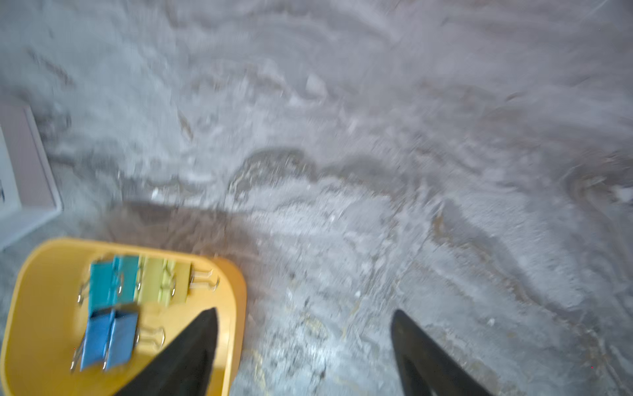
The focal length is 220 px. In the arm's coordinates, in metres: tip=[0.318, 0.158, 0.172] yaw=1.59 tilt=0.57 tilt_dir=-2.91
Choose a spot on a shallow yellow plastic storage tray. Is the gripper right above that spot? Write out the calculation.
Shallow yellow plastic storage tray: at (47, 320)
Spot straight below the gripper: (324, 255)
Offset right in the image ≈ -0.333 m
Offset up in the image ≈ -0.078 m
Image right, in the arm's axes = (cos(yaw), sin(yaw)) = (cos(1.59), sin(1.59)) = (-0.019, 1.000)
Image up, in the arm's axes = (-sin(yaw), cos(yaw)) = (-1.000, -0.019)
Move = offset right × image right + offset up × image up = -0.333 × (-0.019, 1.000) + (-0.078) × (-1.000, -0.019) = (0.084, -0.332) m
Goal = tip + move = (0.318, 0.158) + (0.084, -0.332) = (0.402, -0.174) m
Length of the move = √(0.084² + (-0.332)²) = 0.342 m
Lined up (within 0.02 m)? 0.342 ≥ 0.02, so no
